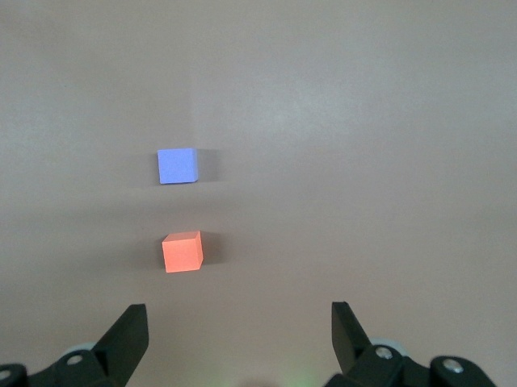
If the gripper slid straight sideways into the purple block @ (177, 166), which side of the purple block @ (177, 166), as the camera sees it, would not take the hit, right or left?
left
To slide the purple block @ (177, 166) to the horizontal centre of the photo, which way should it move, left or right?
right
